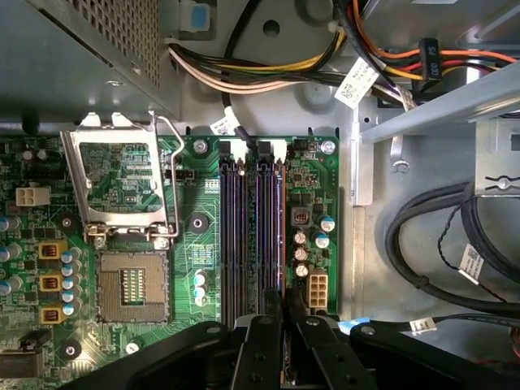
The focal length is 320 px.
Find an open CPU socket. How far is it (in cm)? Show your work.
Position in the image: (131, 284)
Edge pixels: (97, 286), (167, 286)
Span in the image = 167 - 97 = 70 px
Actual span ~ 4.0 cm
Distance = focal length * actual span / span in the image = 320 * 4.0 / 70 = 18.3 cm
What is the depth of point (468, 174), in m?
0.20
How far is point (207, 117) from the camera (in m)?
0.19
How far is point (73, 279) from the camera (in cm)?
17.8
